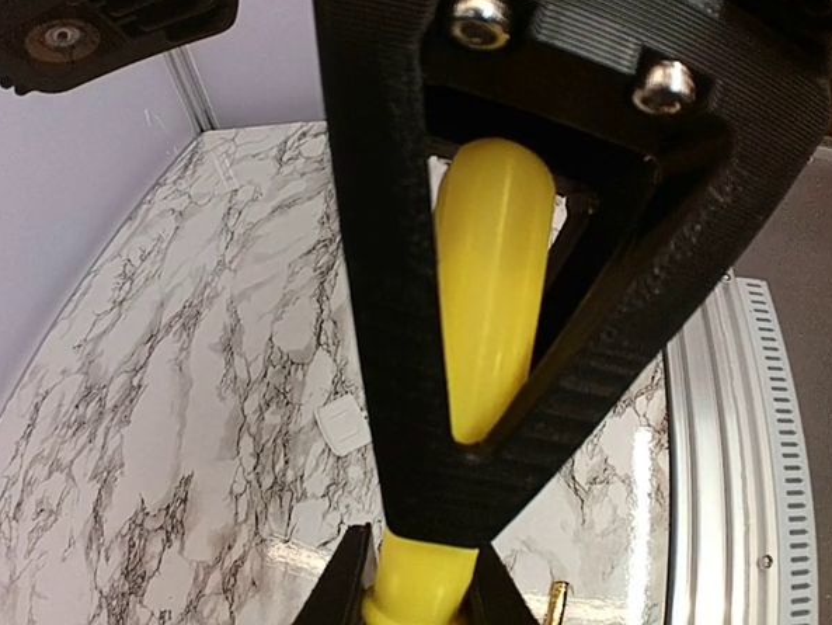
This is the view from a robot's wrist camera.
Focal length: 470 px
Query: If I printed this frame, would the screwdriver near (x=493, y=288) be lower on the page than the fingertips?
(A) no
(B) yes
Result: A
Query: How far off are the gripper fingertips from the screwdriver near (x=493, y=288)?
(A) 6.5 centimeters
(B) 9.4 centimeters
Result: A
